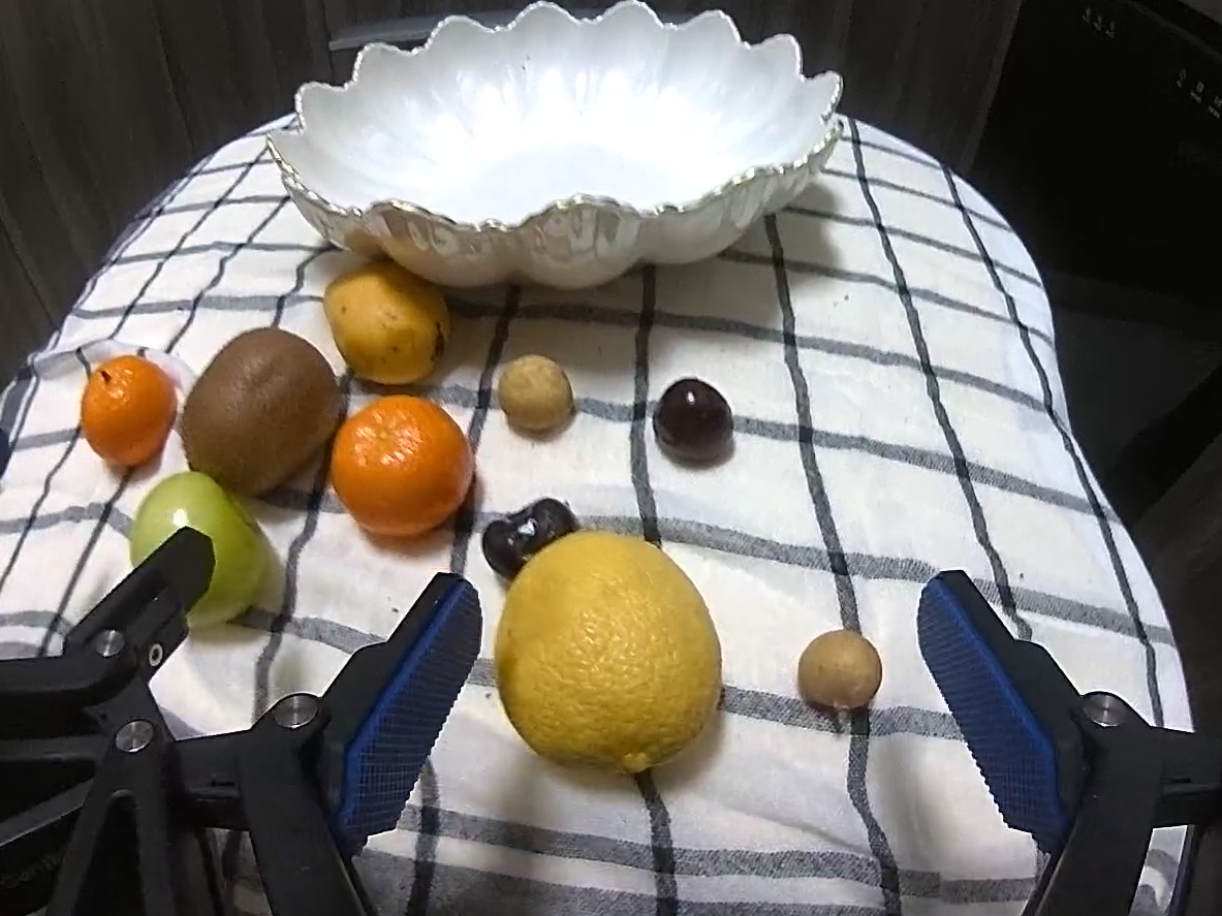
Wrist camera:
Disregarding distance from the camera, which is smaller: the small tan fruit at 536,398 or the lemon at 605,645? Answer: The small tan fruit
If you use the green fruit at 186,501 as a reference, is the small tan fruit at 536,398 on the left or the right in the photo? Answer: Right
Would a person carrying the lemon over to the green fruit at 186,501 have to move it toward the right or the left side of the photo? Answer: Left
Is the small tan fruit at 536,398 supposed to come closer to the camera or go farther from the camera to get to the green fruit at 186,501? Answer: Closer
Down or up in the picture: which way must the lemon go to end up at the small tan fruit at 536,398? Answer: Up
The lemon is fixed in place. Closer to the camera or farther from it: which way does the small tan fruit at 536,398 have to go to reach it? Answer: Closer
